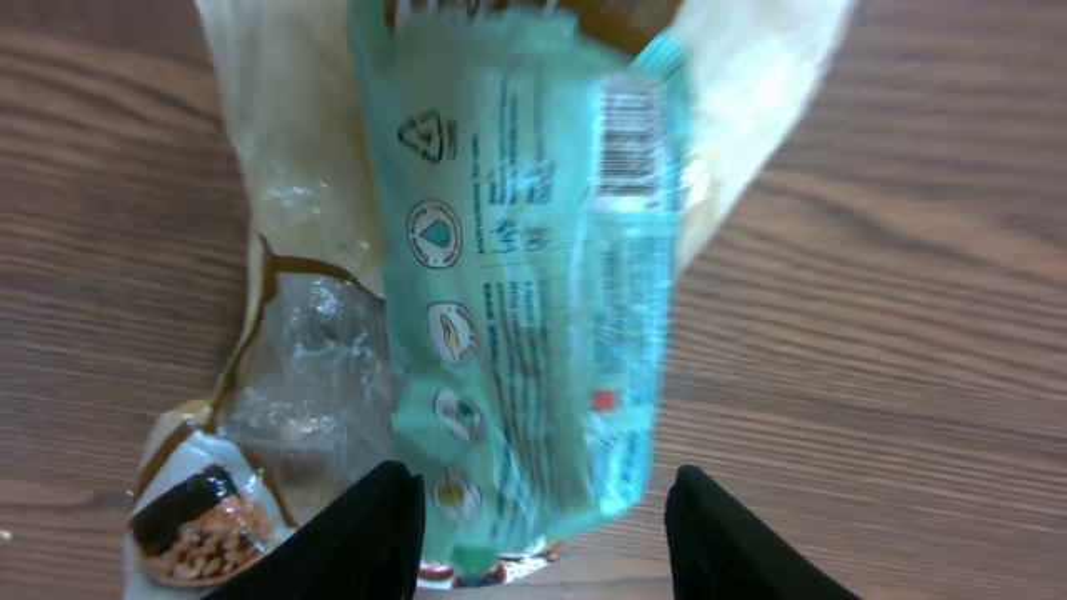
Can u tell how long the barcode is about 2.6 cm
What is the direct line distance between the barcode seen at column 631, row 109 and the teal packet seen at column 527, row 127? about 2.6 cm
